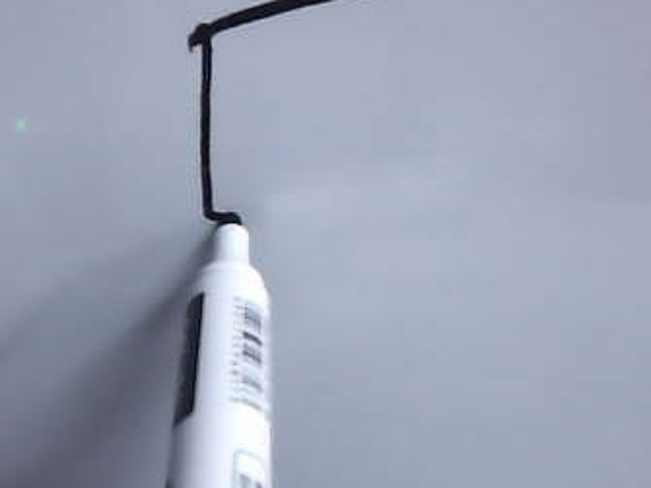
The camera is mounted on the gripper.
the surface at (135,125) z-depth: 17.6 cm
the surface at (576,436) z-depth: 18.2 cm
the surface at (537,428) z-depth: 18.2 cm
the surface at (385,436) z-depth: 18.8 cm
